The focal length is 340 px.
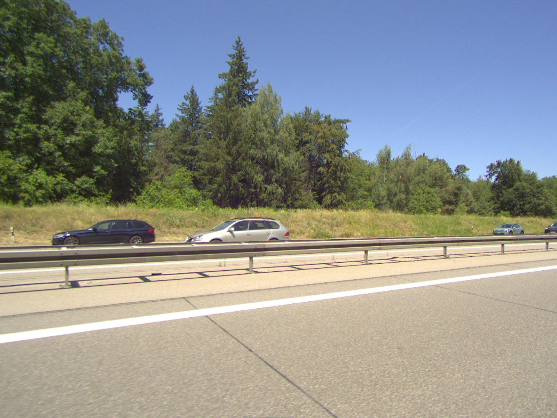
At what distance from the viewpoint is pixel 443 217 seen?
47.3 m

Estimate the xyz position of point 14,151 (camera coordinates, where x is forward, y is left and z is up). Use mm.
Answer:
(31583, 24617, 5131)

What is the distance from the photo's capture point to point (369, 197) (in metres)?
57.1

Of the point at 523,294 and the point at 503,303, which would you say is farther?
the point at 523,294

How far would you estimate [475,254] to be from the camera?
12785mm

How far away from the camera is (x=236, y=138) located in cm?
4688

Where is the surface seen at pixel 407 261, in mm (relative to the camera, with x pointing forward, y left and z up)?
(10475, -3933, -1530)

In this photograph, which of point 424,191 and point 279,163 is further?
point 424,191

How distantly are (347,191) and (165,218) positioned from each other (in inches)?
1767

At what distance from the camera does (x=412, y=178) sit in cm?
6839

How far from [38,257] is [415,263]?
9.27m

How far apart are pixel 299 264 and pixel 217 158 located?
125ft

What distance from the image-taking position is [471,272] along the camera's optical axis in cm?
866

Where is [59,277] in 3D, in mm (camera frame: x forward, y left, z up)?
(7232, 4672, -1395)

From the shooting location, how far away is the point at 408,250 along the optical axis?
46.2 feet

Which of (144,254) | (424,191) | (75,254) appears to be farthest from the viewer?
(424,191)

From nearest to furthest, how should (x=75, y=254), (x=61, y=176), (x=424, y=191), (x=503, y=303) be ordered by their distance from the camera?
(x=503, y=303) → (x=75, y=254) → (x=61, y=176) → (x=424, y=191)

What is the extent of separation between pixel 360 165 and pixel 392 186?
802 cm

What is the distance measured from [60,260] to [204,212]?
24272 millimetres

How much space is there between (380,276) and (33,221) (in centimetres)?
2448

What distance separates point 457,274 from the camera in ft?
27.5

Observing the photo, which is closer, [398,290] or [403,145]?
[398,290]

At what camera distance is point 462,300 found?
5.92 m
